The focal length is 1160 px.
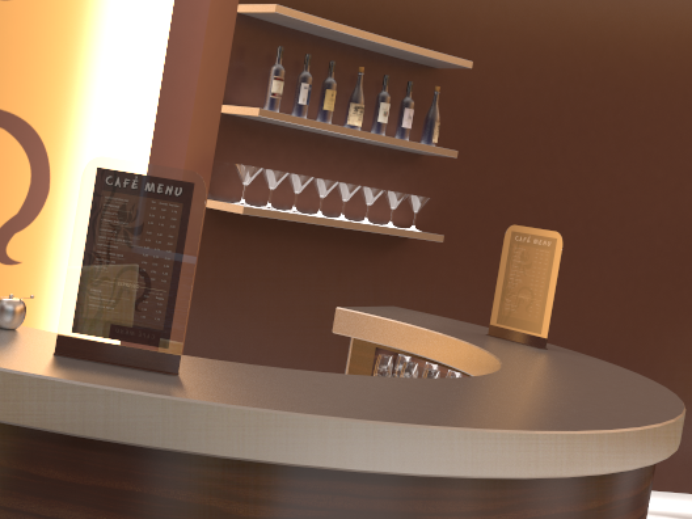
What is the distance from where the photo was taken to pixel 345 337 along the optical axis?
5.80 m

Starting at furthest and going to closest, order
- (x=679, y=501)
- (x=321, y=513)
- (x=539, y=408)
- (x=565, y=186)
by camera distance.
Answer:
(x=679, y=501) > (x=565, y=186) > (x=539, y=408) > (x=321, y=513)

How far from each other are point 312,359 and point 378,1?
69.7 inches

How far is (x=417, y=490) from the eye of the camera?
2.33 meters

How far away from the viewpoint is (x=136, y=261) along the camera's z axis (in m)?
2.35

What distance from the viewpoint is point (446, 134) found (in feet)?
19.7

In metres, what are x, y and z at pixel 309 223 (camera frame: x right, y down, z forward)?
(-0.16, -0.16, 5.22)

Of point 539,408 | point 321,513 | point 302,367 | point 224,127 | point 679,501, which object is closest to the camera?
point 321,513

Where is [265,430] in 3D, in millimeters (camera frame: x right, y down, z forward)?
(-149, 316, 2154)

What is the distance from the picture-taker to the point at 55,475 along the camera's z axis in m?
2.17

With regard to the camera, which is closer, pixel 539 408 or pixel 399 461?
pixel 399 461

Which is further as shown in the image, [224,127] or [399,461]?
[224,127]

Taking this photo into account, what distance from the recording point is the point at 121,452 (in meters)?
2.17

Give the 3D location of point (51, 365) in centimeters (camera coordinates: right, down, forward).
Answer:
(-57, 20, 223)

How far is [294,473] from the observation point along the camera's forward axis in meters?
2.23

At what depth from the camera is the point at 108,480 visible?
7.13ft

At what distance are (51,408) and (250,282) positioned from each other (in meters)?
3.25

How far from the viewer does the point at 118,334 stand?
93.0 inches

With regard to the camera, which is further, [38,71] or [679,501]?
[679,501]

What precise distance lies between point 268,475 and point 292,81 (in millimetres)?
3368

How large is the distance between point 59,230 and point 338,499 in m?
3.50

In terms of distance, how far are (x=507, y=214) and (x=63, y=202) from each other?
2.37 metres

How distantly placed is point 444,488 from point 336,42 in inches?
137
